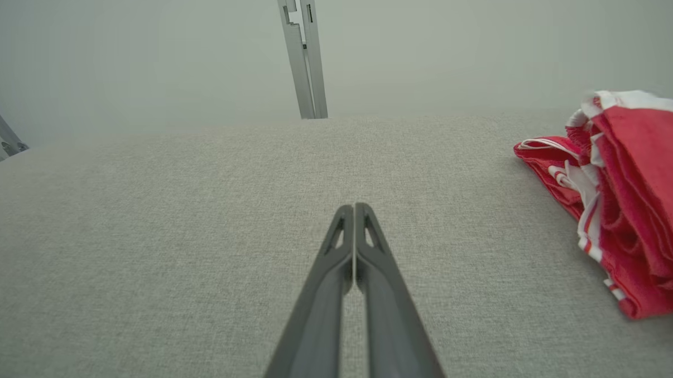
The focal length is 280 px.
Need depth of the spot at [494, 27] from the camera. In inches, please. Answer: I'd say 22.9 inches.
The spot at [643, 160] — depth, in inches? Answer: Approximately 5.9 inches.
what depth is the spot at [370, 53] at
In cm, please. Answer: It's about 64.4 centimeters away.
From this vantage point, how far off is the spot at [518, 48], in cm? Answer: 60.1 centimeters, roughly.
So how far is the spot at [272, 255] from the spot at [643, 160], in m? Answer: Looks like 0.252 meters.
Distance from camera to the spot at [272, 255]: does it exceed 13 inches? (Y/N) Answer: N.
